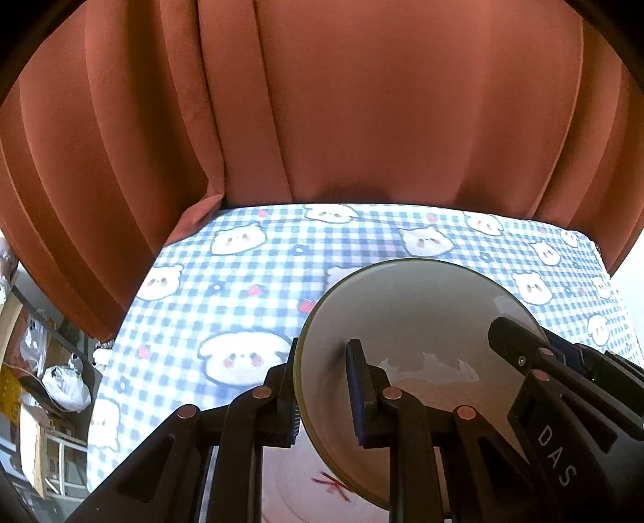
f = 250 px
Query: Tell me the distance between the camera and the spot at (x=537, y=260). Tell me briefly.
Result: 0.386m from the camera.
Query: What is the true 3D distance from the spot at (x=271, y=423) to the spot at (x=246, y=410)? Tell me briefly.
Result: Best guess: 0.009m.
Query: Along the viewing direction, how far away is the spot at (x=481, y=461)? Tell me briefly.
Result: The camera is 0.041m from the spot at (x=481, y=461).
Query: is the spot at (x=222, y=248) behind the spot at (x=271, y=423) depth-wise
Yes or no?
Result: Yes.
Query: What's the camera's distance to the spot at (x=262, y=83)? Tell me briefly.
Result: I'd estimate 0.277m.
